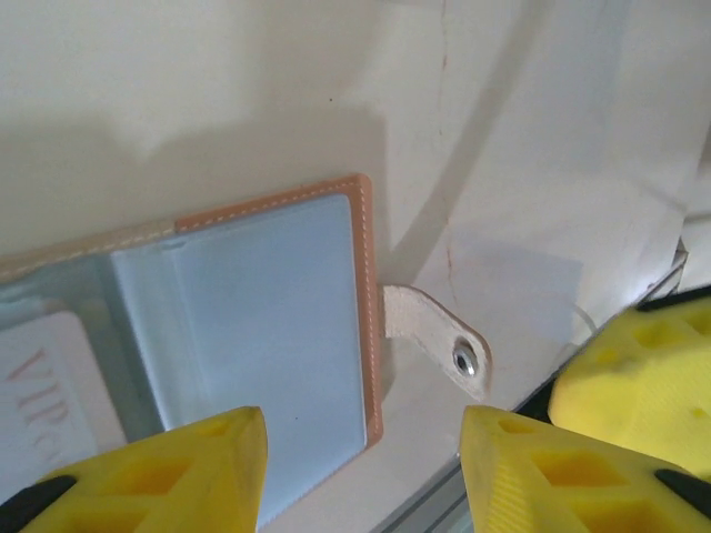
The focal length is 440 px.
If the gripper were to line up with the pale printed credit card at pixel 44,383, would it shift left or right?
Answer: Left.
